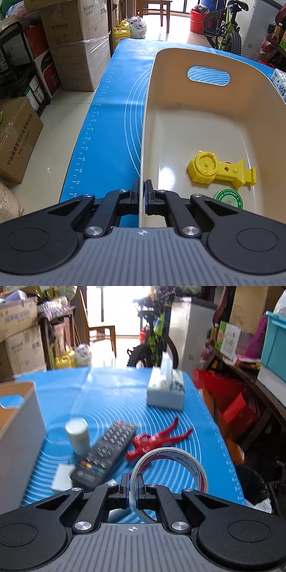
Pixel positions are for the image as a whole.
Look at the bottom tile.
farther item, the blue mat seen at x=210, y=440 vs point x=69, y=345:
point x=69, y=345
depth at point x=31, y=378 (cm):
51.3
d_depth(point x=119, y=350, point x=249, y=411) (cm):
147.9
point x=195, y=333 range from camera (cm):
118.9
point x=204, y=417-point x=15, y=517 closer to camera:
point x=15, y=517
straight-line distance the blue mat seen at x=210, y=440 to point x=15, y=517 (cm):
35.2
